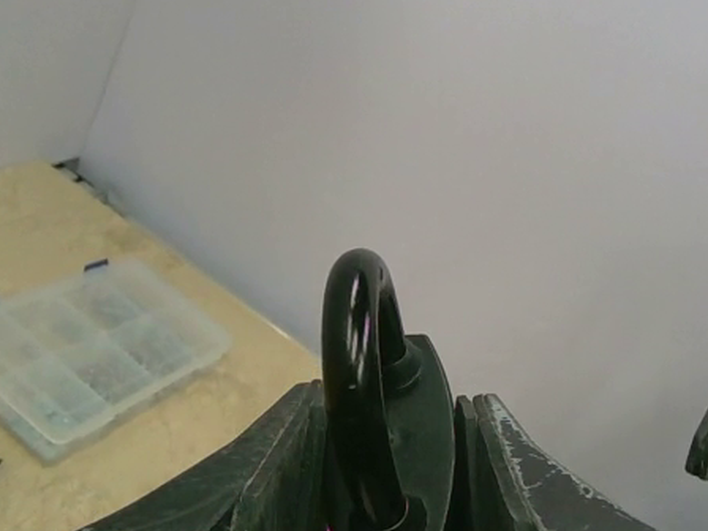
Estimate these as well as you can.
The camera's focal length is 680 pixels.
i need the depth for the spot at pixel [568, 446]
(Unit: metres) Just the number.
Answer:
0.750
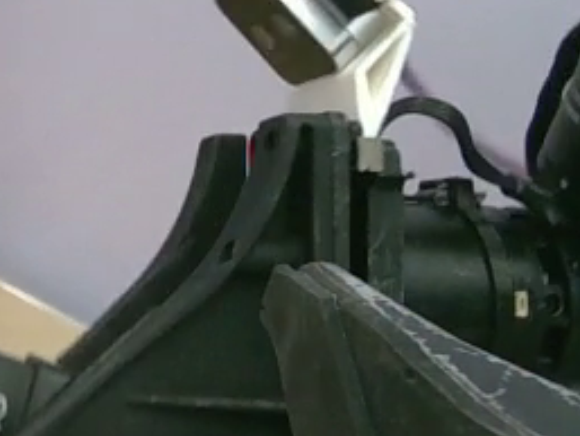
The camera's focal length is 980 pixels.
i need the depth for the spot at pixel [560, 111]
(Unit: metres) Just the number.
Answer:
0.301
